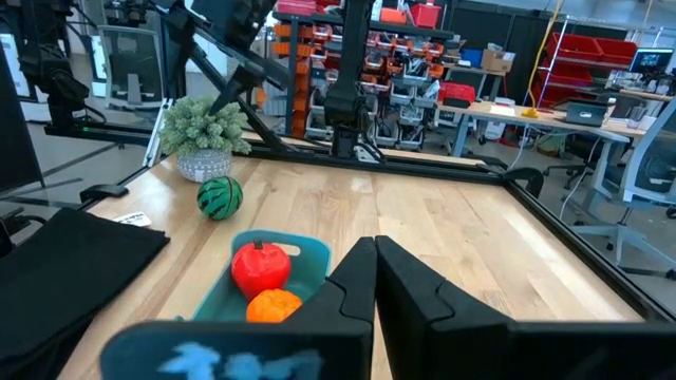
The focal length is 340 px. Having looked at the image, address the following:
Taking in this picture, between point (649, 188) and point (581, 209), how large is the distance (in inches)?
27.49

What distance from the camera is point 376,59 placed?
7.448 feet

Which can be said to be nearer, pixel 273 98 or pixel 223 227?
pixel 223 227

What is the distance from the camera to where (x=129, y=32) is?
2984mm

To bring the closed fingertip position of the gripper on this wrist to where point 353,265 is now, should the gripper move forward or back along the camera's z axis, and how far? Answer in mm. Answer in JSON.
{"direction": "back", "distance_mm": 29}

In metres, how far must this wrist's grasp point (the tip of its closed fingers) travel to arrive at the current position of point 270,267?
0.253

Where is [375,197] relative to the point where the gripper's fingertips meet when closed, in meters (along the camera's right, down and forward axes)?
(0.059, -0.004, 0.529)

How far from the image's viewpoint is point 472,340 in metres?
0.042

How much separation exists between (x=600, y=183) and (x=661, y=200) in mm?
314

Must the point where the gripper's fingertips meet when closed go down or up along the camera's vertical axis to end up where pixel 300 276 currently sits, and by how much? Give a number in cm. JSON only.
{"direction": "down", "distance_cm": 8.0}

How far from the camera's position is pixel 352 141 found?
758 mm

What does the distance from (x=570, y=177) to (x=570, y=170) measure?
195 mm

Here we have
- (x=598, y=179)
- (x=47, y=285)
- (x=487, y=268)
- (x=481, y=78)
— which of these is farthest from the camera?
(x=481, y=78)

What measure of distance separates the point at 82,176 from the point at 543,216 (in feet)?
9.105

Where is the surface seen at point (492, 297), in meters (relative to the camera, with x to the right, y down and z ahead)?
(0.189, 0.131, 0.415)

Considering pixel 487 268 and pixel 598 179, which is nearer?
pixel 487 268

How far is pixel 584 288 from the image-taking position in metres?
0.451

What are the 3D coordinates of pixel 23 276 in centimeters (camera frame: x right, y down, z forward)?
(-31.3, 8.5, 33.5)

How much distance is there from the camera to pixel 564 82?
3567 mm

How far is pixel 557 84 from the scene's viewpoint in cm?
357.3

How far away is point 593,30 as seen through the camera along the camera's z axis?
4.062m

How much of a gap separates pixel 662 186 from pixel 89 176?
363.3 cm

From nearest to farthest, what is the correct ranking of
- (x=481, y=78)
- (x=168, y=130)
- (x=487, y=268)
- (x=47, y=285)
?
(x=47, y=285) < (x=487, y=268) < (x=168, y=130) < (x=481, y=78)

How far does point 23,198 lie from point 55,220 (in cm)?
220.4

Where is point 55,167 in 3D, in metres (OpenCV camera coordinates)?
(-2.042, -0.165, 2.426)

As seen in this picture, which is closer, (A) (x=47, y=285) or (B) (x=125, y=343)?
(B) (x=125, y=343)

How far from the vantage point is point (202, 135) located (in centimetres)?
54.7
